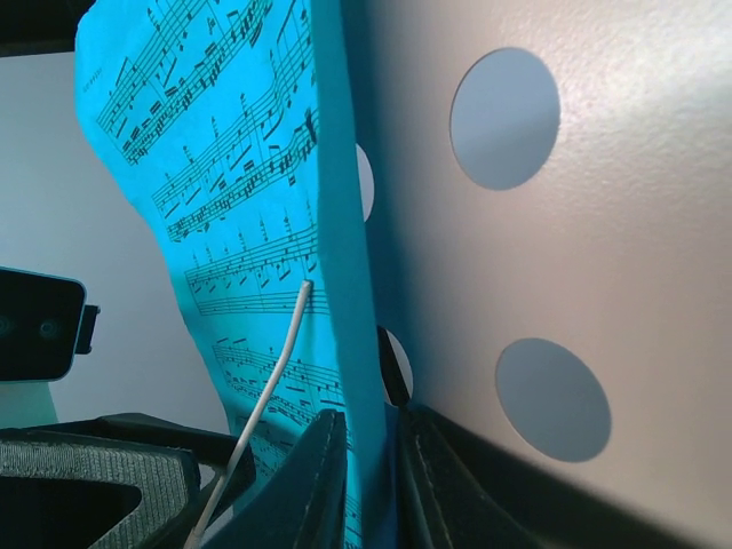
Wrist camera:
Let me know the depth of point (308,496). around 2.4 inches
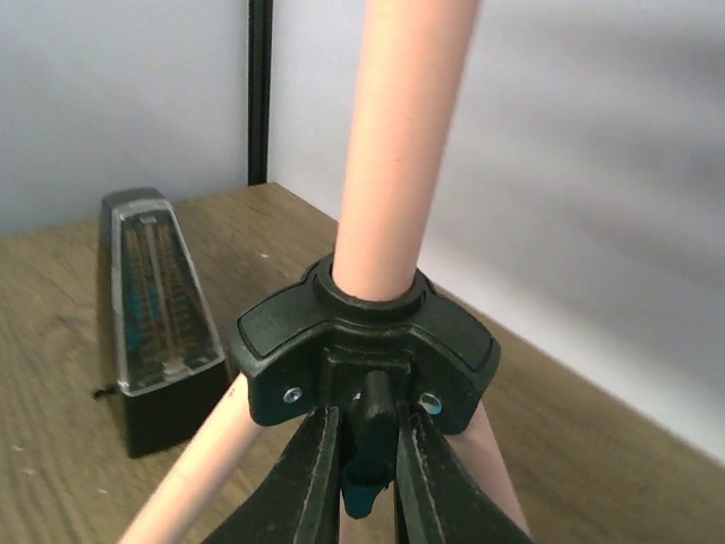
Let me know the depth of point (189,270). around 12.9 inches
